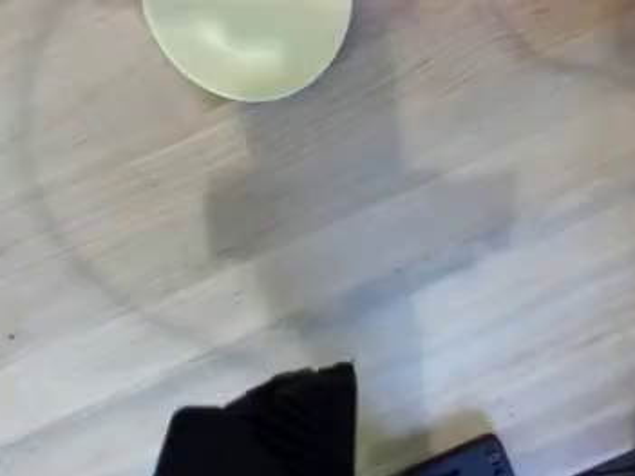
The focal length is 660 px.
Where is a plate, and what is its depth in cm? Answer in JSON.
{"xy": [250, 42], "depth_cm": 37.6}
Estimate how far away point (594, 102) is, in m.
0.422
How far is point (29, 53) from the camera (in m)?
0.364
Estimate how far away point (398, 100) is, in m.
0.403
